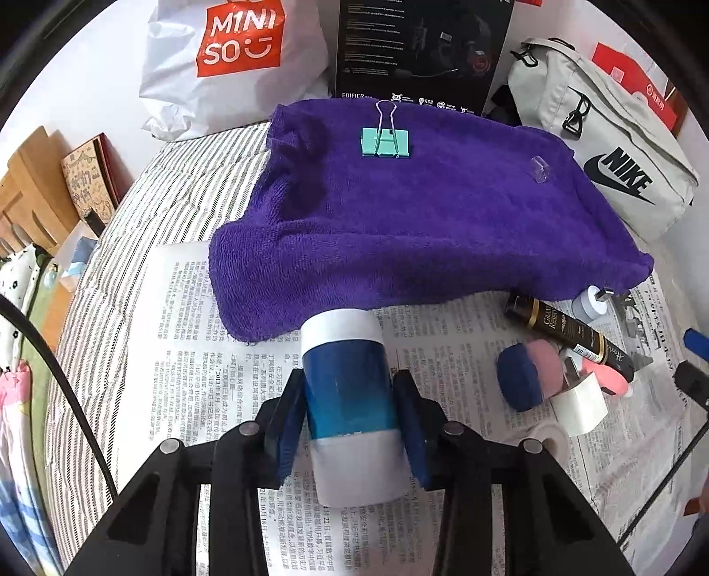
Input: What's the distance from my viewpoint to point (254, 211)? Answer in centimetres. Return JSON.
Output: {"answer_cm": 12.6}
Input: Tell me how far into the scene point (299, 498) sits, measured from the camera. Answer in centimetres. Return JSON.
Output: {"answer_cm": 9.6}
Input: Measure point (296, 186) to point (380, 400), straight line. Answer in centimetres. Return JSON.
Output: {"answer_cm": 12.4}
